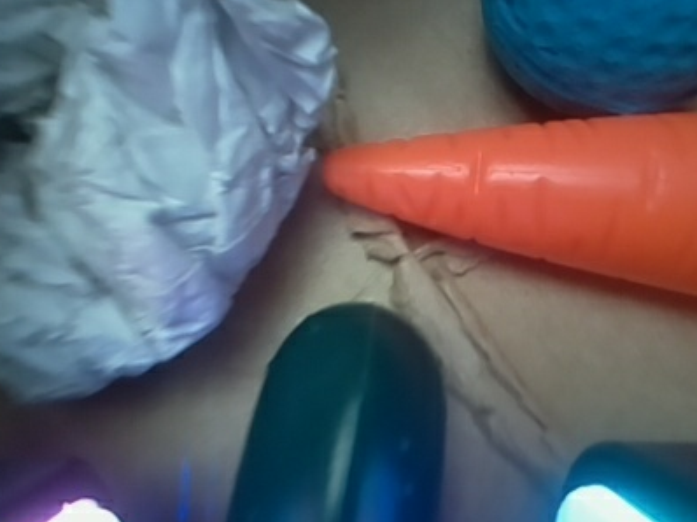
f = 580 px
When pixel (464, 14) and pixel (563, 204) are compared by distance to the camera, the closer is pixel (563, 204).
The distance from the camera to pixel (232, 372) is 0.086 meters.
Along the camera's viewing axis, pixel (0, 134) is 0.059 meters out.
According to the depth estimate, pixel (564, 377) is 0.087 meters from the camera.
